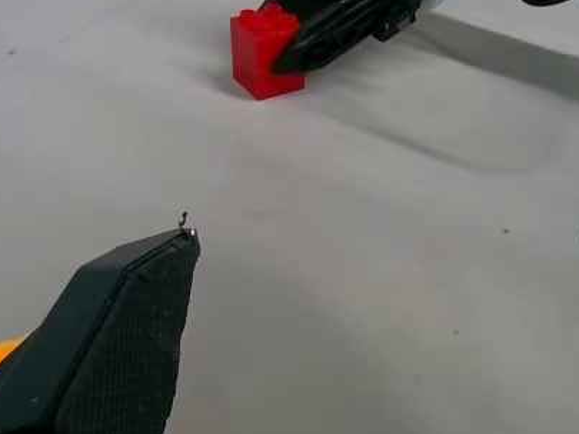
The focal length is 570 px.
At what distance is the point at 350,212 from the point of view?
25.3 cm

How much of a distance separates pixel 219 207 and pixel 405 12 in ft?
0.524

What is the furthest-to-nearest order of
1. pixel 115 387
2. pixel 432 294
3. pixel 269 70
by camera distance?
pixel 269 70, pixel 432 294, pixel 115 387

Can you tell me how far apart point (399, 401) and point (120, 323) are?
0.132m

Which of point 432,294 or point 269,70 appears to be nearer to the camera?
point 432,294

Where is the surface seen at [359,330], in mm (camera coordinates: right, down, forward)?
(26, 41, 204)

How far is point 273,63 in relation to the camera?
301 millimetres

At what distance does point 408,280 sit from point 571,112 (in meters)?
0.183

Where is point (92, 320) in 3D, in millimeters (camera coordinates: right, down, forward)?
(-23, 12, 69)

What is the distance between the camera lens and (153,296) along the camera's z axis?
0.083 m

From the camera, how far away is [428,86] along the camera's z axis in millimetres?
340

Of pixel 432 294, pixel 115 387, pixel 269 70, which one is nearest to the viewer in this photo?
pixel 115 387

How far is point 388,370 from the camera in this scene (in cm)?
19.1

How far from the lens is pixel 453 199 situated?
0.260 meters

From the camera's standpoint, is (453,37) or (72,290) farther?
(453,37)

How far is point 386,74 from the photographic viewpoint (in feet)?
1.138

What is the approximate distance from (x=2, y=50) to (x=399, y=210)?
10.34 inches

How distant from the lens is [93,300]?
72 mm

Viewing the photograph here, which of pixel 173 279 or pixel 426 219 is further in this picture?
pixel 426 219

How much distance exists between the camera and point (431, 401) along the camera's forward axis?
181 mm

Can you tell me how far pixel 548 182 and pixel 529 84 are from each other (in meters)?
0.105

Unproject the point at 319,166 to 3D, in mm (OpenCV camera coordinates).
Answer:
(15, -25, 279)

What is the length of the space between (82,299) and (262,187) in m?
0.194
